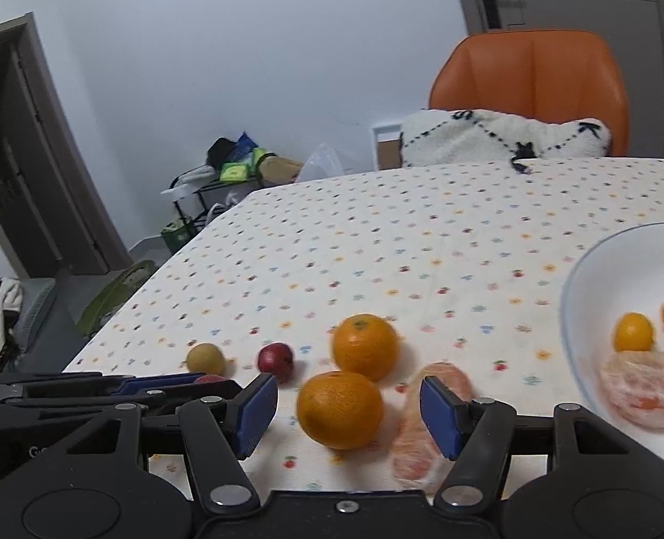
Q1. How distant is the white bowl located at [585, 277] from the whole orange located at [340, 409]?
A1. 0.15 metres

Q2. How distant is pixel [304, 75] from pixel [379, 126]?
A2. 0.42 metres

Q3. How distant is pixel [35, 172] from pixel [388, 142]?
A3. 2.65 metres

